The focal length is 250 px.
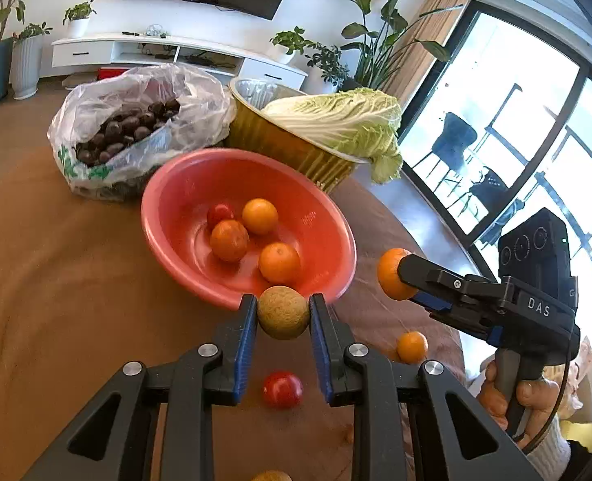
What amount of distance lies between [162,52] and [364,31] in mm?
1532

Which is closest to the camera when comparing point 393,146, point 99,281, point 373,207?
point 99,281

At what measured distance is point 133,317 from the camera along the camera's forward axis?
15.9cm

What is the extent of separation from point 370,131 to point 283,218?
0.536 ft

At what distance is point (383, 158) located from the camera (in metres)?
0.329

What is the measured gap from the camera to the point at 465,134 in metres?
2.030

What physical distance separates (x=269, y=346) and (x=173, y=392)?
148 mm

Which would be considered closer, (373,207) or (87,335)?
(87,335)

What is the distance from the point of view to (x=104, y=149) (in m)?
0.229

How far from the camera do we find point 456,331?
31.9cm

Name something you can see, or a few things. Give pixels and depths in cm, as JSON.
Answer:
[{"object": "red tomato", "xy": [283, 389], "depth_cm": 15.4}, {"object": "red bowl", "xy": [176, 197], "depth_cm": 20.8}, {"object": "loose orange", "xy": [411, 346], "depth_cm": 23.1}, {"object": "round tan-brown fruit", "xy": [283, 312], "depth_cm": 11.0}, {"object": "napa cabbage", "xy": [343, 120], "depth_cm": 29.6}, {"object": "gold basket", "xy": [290, 148], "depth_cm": 28.4}]

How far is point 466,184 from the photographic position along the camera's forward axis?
2154mm

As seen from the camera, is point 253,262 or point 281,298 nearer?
point 281,298

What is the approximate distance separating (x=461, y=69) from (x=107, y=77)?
336.5cm

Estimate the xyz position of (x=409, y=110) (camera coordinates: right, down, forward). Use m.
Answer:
(1.271, -1.416, 2.298)

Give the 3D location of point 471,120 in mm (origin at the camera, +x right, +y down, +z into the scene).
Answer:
(1849, -1222, 1922)

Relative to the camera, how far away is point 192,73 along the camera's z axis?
0.275 m

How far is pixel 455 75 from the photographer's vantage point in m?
1.939
